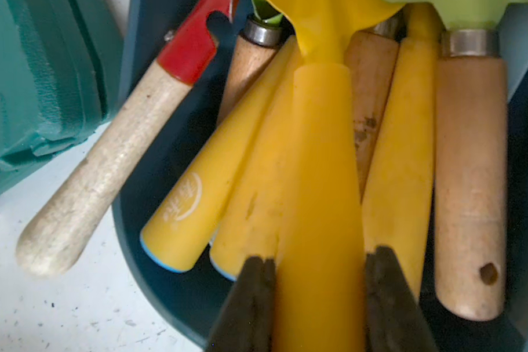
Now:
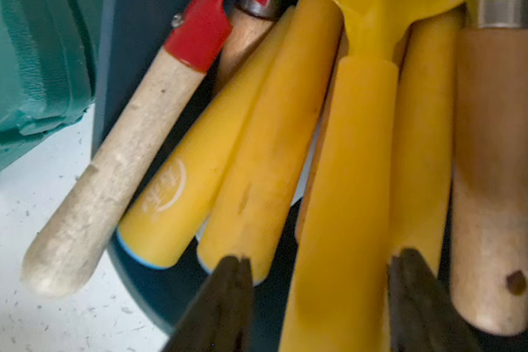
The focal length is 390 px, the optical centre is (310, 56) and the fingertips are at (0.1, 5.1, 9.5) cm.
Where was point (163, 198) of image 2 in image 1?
[181, 208]
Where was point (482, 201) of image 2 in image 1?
[457, 203]
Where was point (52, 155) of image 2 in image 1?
[55, 174]
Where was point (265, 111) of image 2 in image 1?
[269, 129]
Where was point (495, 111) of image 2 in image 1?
[466, 126]
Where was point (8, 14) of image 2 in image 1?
[27, 43]
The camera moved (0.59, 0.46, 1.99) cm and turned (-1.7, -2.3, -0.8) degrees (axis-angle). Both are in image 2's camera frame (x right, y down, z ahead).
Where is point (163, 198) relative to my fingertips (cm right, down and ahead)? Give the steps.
In image 1: (181, 208)
Lens distortion: small
With the camera's turn undone = (181, 208) rotated by (1.7, 2.3, 0.8) degrees = (197, 191)
Parallax in x = 197 - 163 = 34 px
Pixels from centre = 197 - 310 = -113 px
Depth = (focal length * move right - pixels from centre * move ahead) / parallax = (390 * 0.59 - (-113) * 1.99) / 34 = (230.1 - (-224.87)) / 34 = 454.97 / 34 = 13.4 cm
Right of the camera ~ -5.1 cm
Down from the camera ~ 4.6 cm
Offset = (right, down, depth) - fingertips = (-5.1, 4.6, 13.4) - (0.1, 5.1, 9.5) = (-5.2, -0.5, 3.9) cm
Between the fingers? no
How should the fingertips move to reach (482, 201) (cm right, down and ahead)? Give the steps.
In image 1: (457, 203)
Lens distortion: small, but non-square pixels can throw off triangulation
Depth by eye ~ 10.5 cm
Right of the camera ~ 4.6 cm
Down from the camera ~ 3.6 cm
Offset = (right, down, depth) - fingertips = (4.6, 3.6, 10.5) - (0.1, 5.1, 9.5) = (4.5, -1.5, 1.0) cm
Between the fingers? no
